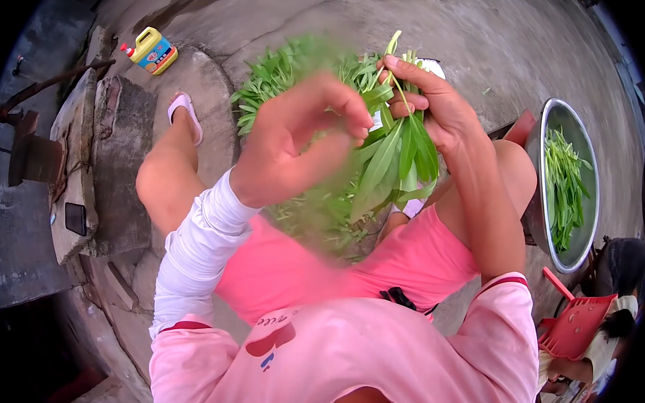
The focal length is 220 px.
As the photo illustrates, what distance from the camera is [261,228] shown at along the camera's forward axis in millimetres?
376

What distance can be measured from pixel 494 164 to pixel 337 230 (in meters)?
0.499

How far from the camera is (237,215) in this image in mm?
183

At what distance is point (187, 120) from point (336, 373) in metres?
0.673

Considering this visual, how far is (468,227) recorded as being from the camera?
0.805 feet

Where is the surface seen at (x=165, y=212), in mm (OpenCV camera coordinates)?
(-205, 16, 238)

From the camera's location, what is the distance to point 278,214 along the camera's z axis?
2.107ft

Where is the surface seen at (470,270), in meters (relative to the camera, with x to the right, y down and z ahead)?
(0.243, 0.114, 0.295)

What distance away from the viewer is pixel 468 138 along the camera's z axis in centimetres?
17.6

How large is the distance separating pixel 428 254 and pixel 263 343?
279 mm

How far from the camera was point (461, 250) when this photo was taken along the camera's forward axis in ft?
0.960

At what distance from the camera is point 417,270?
0.336 meters

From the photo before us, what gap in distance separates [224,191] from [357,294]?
29.4cm

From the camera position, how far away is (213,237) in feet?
0.601

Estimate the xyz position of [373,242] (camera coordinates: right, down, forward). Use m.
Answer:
(0.150, 0.121, 0.642)

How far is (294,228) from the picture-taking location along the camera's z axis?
0.651 metres
